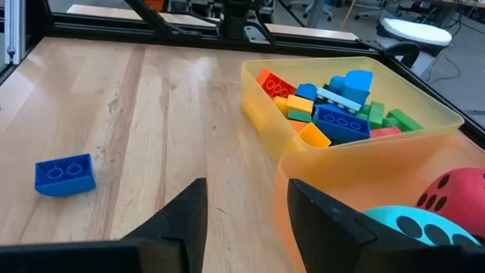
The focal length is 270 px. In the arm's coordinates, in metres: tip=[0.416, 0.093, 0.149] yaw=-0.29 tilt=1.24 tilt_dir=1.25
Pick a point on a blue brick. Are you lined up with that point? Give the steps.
Blue brick: pixel (64, 174)
Where the gripper would land if it went straight down: below the image
Offset right in the image ≈ -0.152 m
Offset up in the image ≈ 0.100 m
Image right, in the arm's axes = (cos(yaw), sin(yaw)) = (cos(-0.29), sin(-0.29)) = (0.958, -0.286)
Image up, in the arm's axes = (-sin(yaw), cos(yaw)) = (0.286, 0.958)
Move = offset right · image right + offset up · image up = -0.152 · (0.958, -0.286) + 0.100 · (0.286, 0.958) = (-0.117, 0.139) m
Target = tip + move = (0.416, 0.093) + (-0.117, 0.139) = (0.299, 0.232) m
Length of the move = √((-0.117)² + 0.139²) = 0.182 m
Lined up (within 0.02 m)? 0.182 ≥ 0.02, so no
